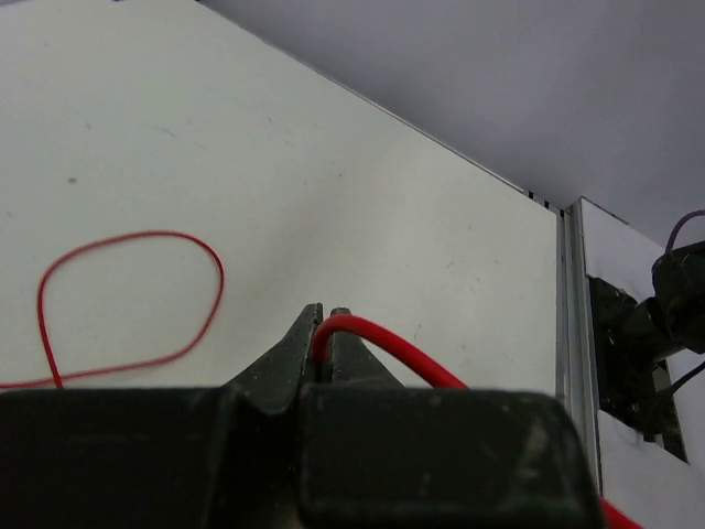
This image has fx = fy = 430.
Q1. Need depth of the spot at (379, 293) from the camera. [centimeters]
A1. 41.5 cm.

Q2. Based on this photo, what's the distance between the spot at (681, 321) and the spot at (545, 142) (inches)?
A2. 13.6 in.

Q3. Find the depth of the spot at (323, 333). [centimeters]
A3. 11.3 cm.

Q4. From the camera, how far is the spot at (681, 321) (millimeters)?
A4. 416 mm.

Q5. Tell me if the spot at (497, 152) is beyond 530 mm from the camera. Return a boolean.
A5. True

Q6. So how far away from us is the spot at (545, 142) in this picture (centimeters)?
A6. 65.8 cm.

